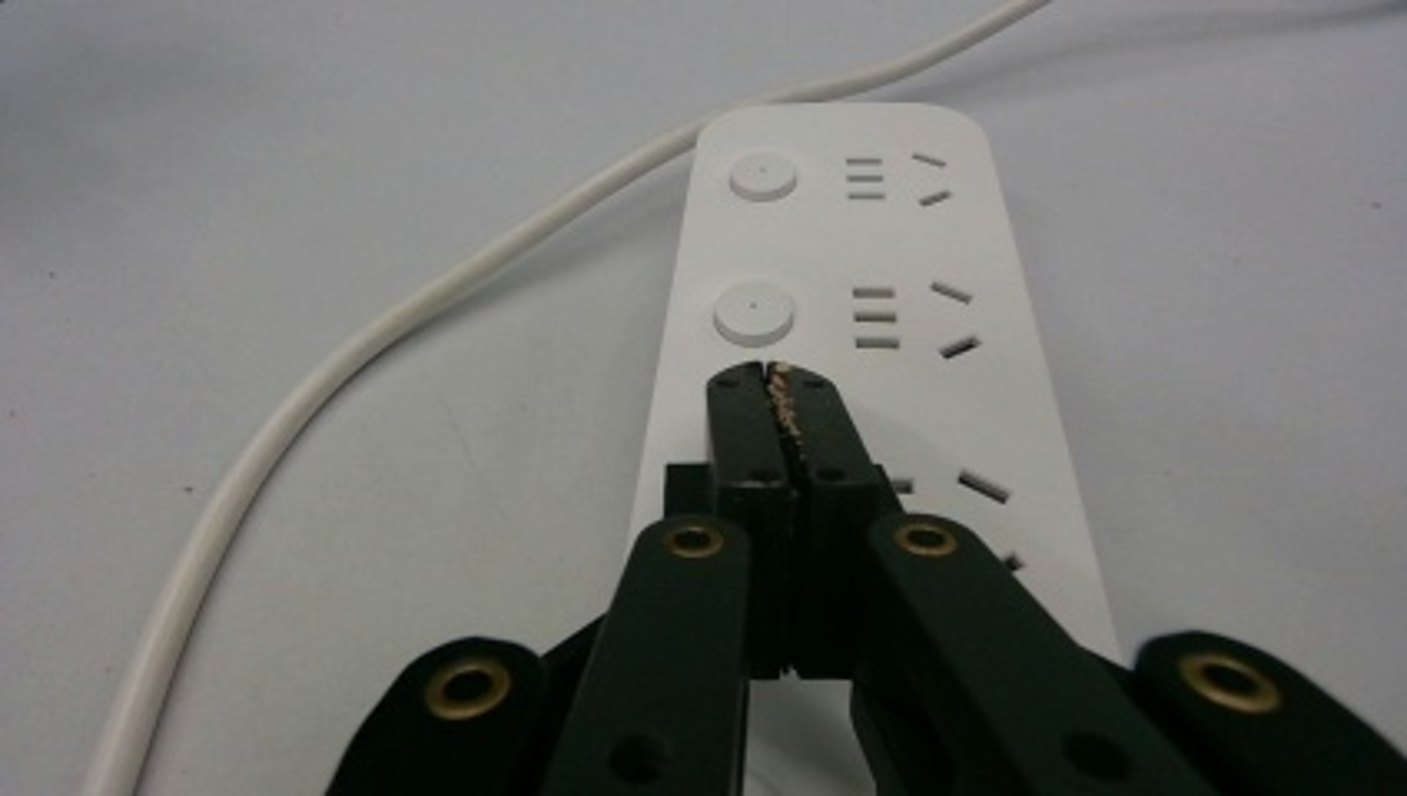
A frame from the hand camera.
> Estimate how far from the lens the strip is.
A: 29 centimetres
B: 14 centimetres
B
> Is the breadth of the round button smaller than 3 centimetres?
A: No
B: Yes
B
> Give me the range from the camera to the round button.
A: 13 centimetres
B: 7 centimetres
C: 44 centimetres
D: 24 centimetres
A
